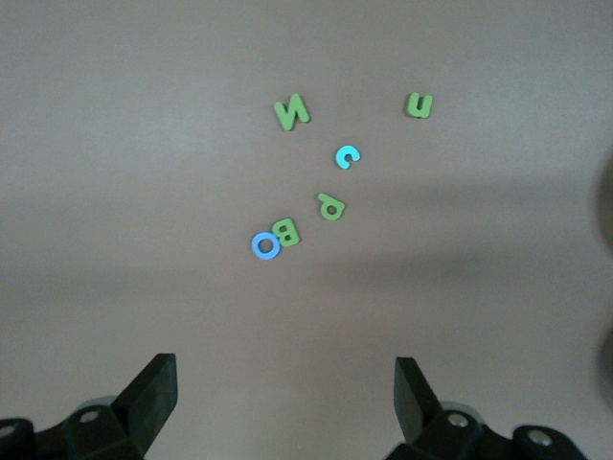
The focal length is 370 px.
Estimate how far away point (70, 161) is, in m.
0.423
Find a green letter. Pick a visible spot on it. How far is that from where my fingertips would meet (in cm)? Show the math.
Where the fingertips would meet: at (286, 374), depth: about 16.4 cm
Green letter: at (297, 107), depth: about 40.2 cm
Ahead = object depth - fingertip depth = 40.2 - 16.4 = 23.8 cm
Right of the fingertips: about -0.3 cm
Down from the fingertips: about -19.9 cm
Straight-line distance = sqrt(ahead^2 + right^2 + down^2) = sqrt(23.8^2 + (-0.3)^2 + (-19.9)^2) = 31.0 cm
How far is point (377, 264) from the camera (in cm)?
44.2
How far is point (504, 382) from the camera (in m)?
0.471
